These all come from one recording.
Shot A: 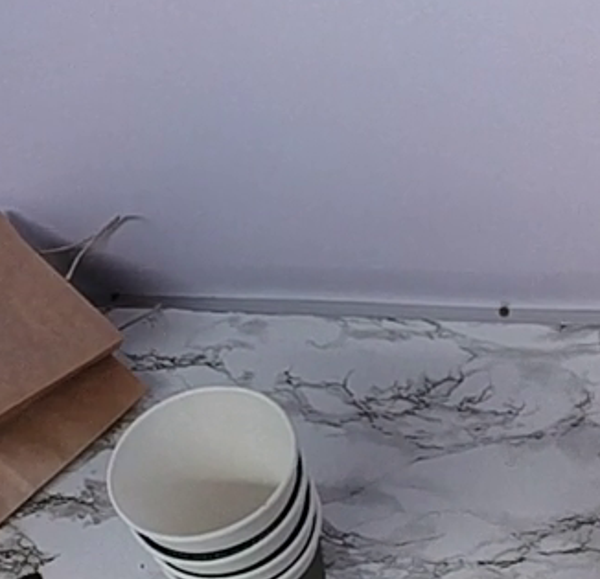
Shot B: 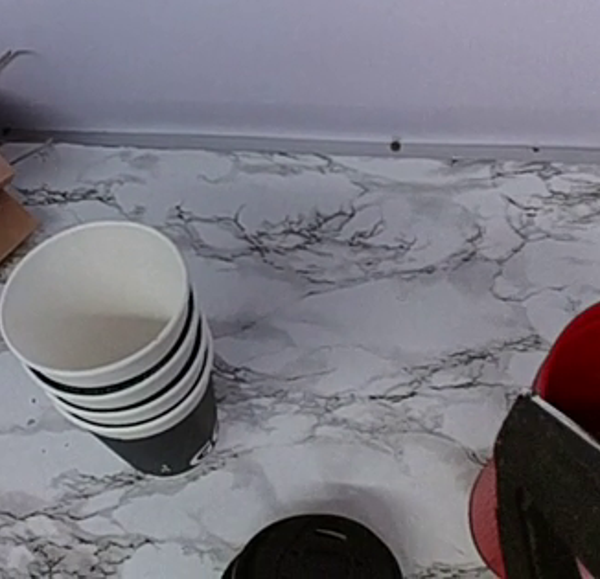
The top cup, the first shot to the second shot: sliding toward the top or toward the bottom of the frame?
toward the top
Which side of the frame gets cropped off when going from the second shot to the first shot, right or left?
right
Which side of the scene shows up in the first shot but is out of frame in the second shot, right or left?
left
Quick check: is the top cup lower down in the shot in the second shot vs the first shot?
no
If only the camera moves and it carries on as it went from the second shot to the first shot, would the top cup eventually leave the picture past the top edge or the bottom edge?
the bottom edge
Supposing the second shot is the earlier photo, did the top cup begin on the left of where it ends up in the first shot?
yes
